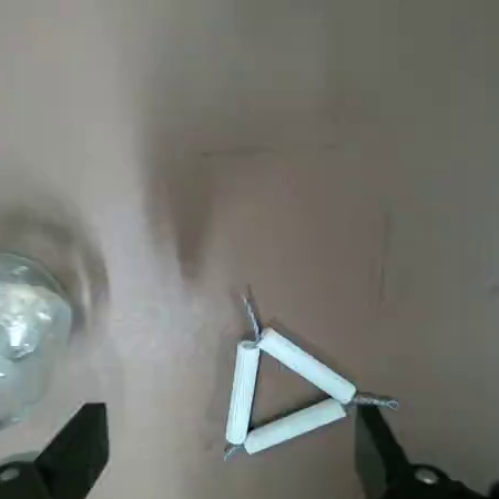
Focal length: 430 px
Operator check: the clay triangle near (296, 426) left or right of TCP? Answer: Right!
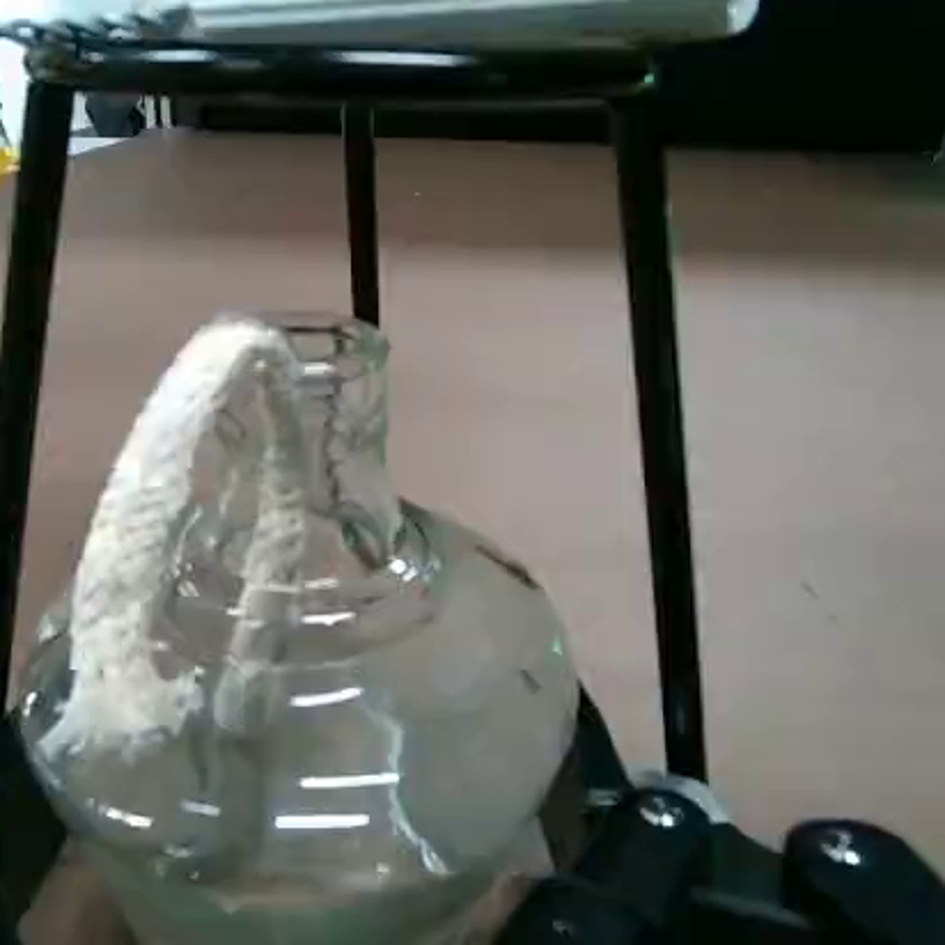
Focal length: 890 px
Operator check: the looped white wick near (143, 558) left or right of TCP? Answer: Left!
